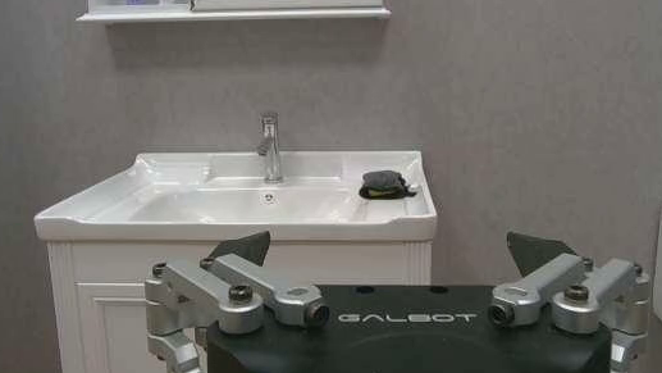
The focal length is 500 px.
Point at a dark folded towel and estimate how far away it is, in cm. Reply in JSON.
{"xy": [387, 185], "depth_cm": 119.0}
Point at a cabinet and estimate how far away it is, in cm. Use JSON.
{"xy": [135, 13], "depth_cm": 124.9}
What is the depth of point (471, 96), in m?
1.358
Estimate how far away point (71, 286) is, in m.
1.000
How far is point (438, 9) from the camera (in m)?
1.325
